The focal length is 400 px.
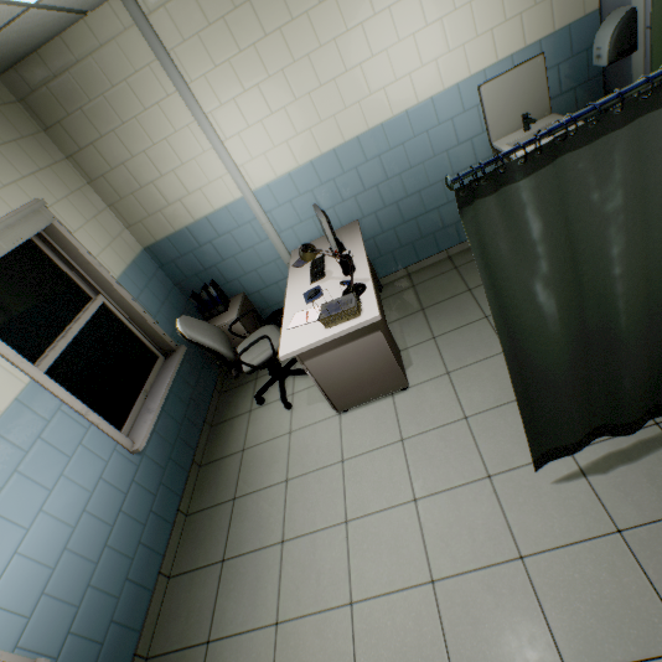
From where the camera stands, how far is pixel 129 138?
388 cm

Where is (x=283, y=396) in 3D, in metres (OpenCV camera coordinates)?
(-0.44, 0.63, 3.81)

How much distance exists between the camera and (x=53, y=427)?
8.96 feet

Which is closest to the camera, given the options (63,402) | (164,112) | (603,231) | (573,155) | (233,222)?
(573,155)

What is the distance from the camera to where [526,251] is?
1.41m

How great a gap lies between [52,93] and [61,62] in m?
0.27

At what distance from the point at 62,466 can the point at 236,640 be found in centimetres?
157

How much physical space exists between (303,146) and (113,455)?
3157 mm

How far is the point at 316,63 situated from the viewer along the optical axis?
3.56 metres

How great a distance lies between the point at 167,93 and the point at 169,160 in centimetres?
56

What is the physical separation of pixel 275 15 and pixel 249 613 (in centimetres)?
445

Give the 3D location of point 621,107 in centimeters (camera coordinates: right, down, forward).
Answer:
(86, -66, 115)

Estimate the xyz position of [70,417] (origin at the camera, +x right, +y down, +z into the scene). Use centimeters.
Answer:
(-181, 61, 287)

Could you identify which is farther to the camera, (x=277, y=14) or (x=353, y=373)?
(x=277, y=14)

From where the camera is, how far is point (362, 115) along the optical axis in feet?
12.4

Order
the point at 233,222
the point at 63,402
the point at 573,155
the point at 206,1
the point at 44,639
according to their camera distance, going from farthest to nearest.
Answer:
the point at 233,222 > the point at 206,1 > the point at 63,402 > the point at 44,639 > the point at 573,155

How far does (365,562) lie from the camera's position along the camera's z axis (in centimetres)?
238

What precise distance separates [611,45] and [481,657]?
4246 mm

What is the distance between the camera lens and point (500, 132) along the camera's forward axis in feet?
12.6

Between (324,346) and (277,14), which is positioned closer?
(324,346)

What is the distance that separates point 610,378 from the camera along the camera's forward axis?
1.82 m

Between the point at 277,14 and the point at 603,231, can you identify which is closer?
the point at 603,231

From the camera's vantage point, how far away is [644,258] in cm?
148
